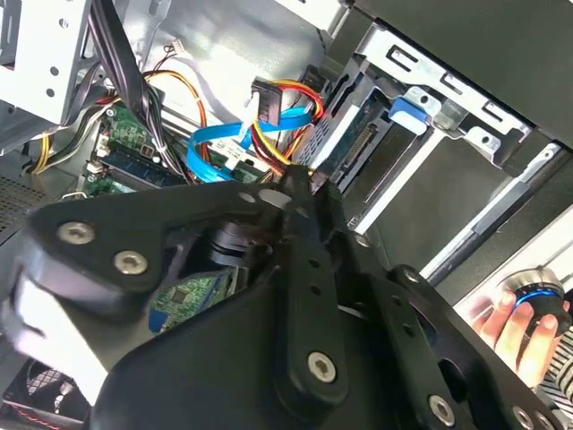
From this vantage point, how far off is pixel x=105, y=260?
0.066 m.
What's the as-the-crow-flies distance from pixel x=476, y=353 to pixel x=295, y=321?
0.056 m.
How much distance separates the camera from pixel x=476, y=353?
0.092 m.
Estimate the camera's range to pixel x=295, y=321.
0.070 m.
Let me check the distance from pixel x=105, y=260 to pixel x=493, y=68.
0.142 m.
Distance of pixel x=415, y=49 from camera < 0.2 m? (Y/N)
Y.
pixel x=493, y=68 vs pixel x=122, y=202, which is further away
Pixel x=493, y=68.
